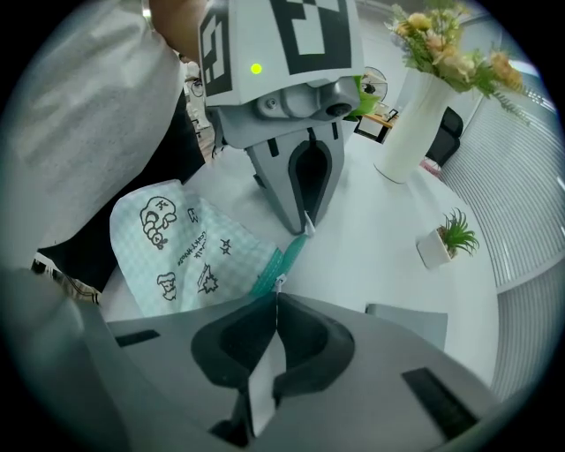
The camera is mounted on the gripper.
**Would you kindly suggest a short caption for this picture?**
Two grippers handling a patterned pouch

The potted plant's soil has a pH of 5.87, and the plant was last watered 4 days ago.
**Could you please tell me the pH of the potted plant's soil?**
The potted plant's soil has a pH of 5.87.

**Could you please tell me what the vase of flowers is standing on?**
A white table

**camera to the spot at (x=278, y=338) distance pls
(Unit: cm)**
Roughly 10.7 centimeters

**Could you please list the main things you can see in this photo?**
Grippers, checked pouch, flower vase, potted plant, table, person

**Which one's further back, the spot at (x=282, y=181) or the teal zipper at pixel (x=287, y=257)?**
The teal zipper at pixel (x=287, y=257)

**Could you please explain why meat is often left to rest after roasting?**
Resting lets the juices settle back through the meat, so less is lost when it is carved.

